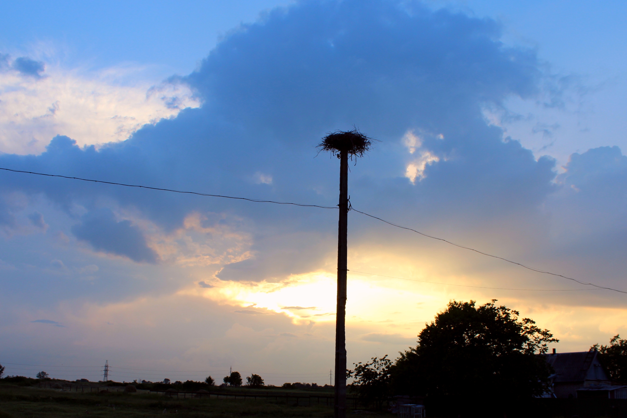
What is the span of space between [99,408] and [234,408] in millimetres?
11253

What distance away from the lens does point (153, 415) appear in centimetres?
3539

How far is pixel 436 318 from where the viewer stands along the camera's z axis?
43557 millimetres

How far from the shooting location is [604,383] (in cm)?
6143

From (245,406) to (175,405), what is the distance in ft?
21.4

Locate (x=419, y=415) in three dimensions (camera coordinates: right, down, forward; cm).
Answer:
(834, 1630, 3969)

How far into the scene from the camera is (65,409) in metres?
37.3

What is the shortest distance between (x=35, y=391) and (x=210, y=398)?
19048mm

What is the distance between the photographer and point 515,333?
133ft

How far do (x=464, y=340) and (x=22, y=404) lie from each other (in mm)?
35744

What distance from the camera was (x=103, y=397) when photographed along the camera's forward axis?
5226cm

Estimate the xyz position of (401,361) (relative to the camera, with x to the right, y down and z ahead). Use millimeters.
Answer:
(8023, 14047, 46471)

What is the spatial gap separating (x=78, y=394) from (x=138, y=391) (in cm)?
1775

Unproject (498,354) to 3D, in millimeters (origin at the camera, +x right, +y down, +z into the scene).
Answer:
(14637, 11629, 40280)

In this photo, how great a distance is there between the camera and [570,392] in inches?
2359

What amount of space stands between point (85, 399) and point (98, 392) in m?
18.0

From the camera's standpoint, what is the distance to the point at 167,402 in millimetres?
48826

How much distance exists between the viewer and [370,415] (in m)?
40.6
